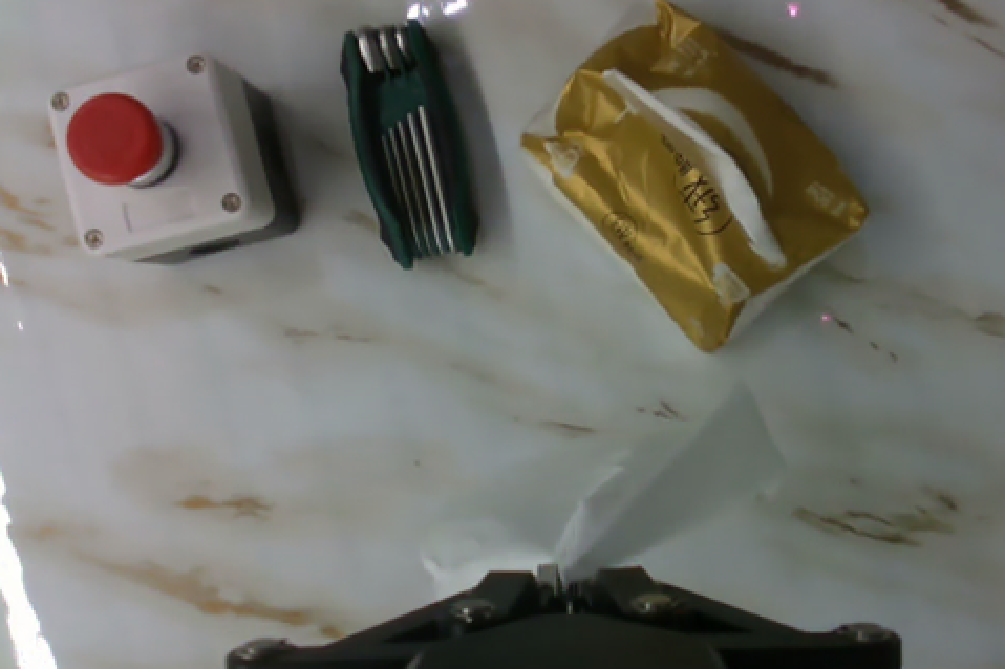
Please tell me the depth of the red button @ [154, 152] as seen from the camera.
35.8 cm.
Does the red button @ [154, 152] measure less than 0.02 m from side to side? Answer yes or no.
No.
